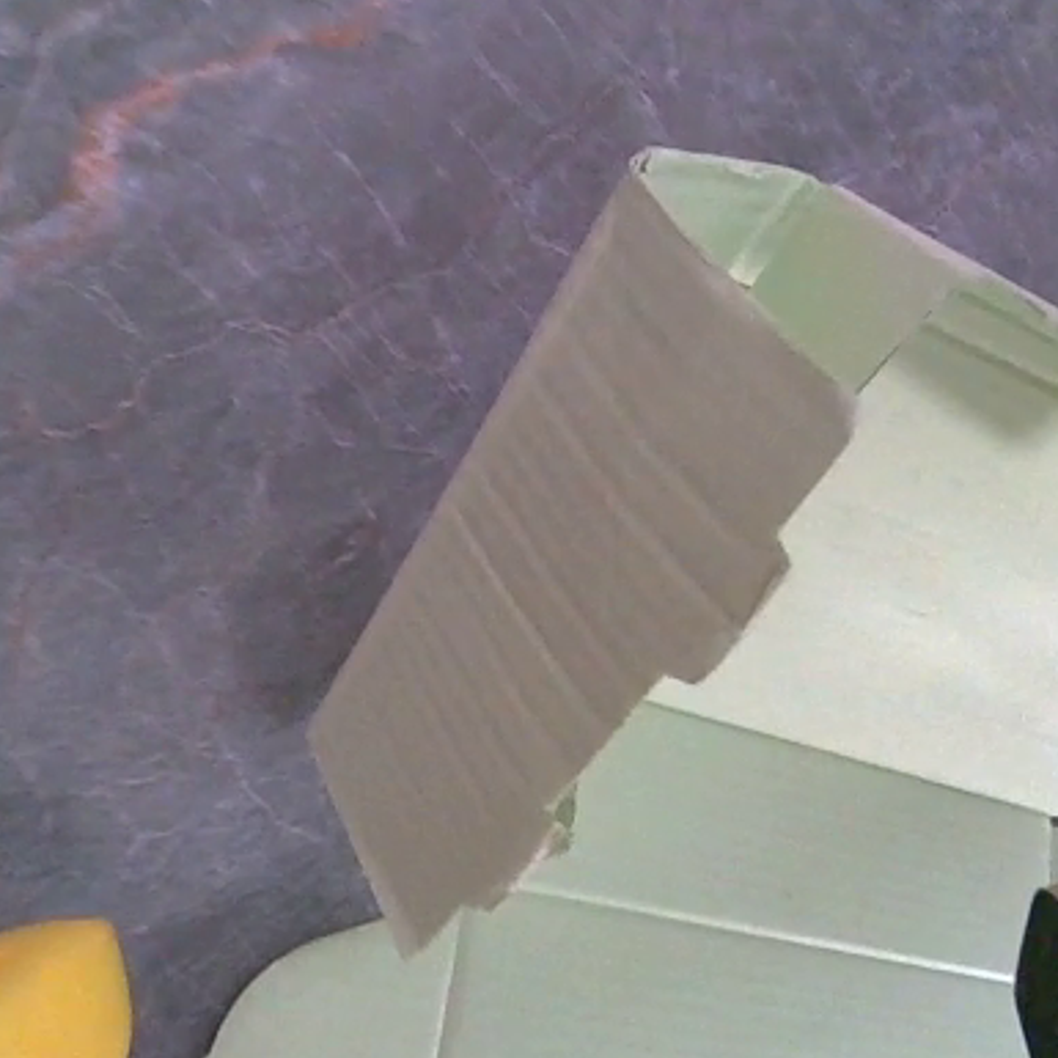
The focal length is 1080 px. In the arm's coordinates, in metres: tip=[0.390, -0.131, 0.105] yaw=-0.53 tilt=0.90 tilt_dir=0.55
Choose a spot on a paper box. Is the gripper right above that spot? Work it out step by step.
Paper box: pixel (828, 542)
Where the gripper would land: (283, 923)
Offset right in the image ≈ 0.080 m
Offset up in the image ≈ 0.062 m
Image right, in the arm's axes = (cos(yaw), sin(yaw)) = (cos(-0.53), sin(-0.53)) = (0.863, -0.506)
Image up, in the arm's axes = (-sin(yaw), cos(yaw)) = (0.506, 0.863)
Move = offset right × image right + offset up × image up = 0.080 × (0.863, -0.506) + 0.062 × (0.506, 0.863) = (0.100, 0.013) m
Goal = tip + move = (0.390, -0.131) + (0.100, 0.013) = (0.490, -0.118) m
Distance to move = √(0.100² + 0.013²) = 0.101 m
Lined up (within 0.02 m)? 0.101 ≥ 0.02, so no
